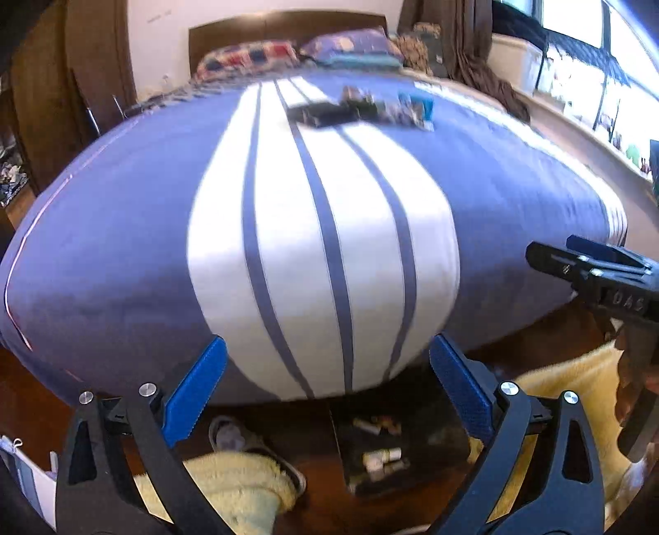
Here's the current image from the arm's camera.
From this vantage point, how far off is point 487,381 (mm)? Around 68 millimetres
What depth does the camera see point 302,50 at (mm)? Around 1288 millimetres
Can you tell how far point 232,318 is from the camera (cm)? Around 16.7 centimetres
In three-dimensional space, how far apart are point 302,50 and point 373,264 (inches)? Around 74.2 inches
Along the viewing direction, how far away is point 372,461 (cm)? Around 40.2 centimetres
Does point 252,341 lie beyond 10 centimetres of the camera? Yes
